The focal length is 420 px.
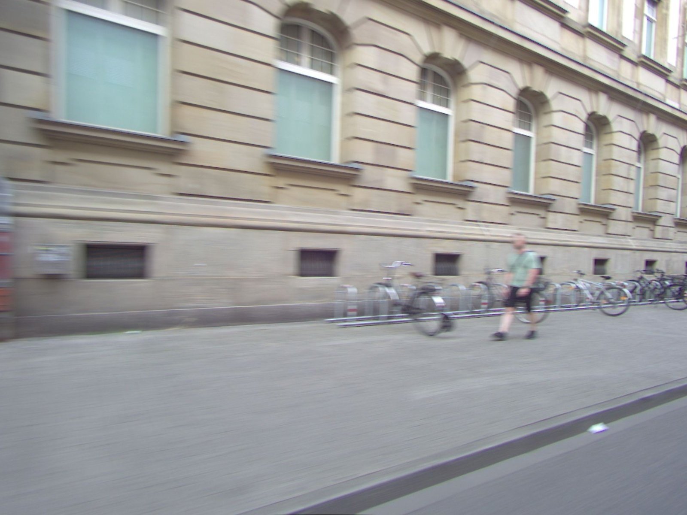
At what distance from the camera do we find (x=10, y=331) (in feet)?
17.0

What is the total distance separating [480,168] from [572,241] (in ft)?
13.7

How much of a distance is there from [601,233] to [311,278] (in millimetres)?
10714

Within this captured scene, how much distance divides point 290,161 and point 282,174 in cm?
28

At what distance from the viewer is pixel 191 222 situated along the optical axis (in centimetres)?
645

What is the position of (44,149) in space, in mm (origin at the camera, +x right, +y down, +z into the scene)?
(-4084, -1416, 5608)

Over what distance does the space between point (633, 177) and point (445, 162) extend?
32.0ft

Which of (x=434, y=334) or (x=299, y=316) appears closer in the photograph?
(x=434, y=334)

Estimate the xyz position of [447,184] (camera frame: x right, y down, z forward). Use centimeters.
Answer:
(238, -162, 985)

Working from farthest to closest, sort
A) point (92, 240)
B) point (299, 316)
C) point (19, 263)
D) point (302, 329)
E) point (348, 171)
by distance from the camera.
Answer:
point (348, 171) → point (299, 316) → point (302, 329) → point (92, 240) → point (19, 263)

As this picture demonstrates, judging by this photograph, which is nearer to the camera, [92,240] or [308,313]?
[92,240]

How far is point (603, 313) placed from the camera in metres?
10.1

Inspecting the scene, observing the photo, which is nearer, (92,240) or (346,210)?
(92,240)

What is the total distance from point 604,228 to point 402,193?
884 centimetres

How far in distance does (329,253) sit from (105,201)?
3.95 m

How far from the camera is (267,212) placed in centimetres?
735

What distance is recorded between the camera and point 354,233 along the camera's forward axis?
8177 millimetres

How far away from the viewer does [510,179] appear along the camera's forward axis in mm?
12143

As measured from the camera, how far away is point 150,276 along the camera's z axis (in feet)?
20.1

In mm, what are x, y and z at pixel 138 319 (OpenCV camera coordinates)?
(-2999, 877, 6045)

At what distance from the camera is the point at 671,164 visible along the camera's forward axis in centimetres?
1672

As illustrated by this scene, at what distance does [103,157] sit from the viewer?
603 centimetres

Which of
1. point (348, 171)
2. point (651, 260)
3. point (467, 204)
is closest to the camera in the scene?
point (348, 171)
